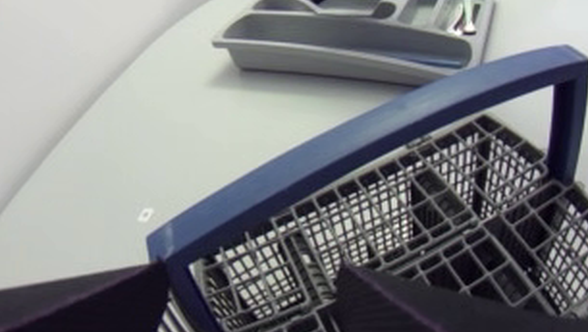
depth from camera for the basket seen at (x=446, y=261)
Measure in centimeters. 21.2 cm
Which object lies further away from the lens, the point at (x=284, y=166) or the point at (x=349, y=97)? The point at (x=349, y=97)
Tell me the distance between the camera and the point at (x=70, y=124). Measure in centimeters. 66.5 cm
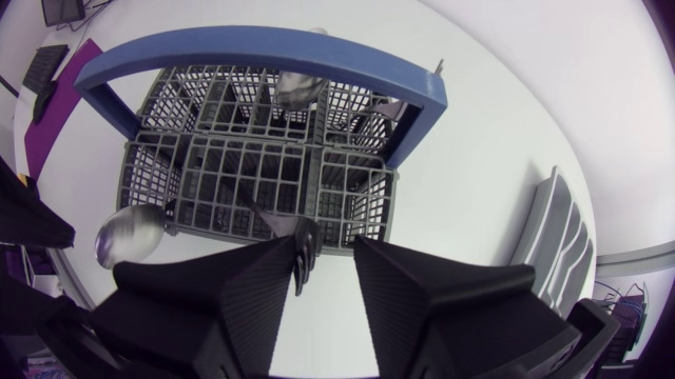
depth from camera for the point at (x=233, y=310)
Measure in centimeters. 4.0 cm
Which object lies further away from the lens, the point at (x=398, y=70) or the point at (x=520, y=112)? The point at (x=520, y=112)
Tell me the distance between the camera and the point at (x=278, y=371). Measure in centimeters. 22.0 cm
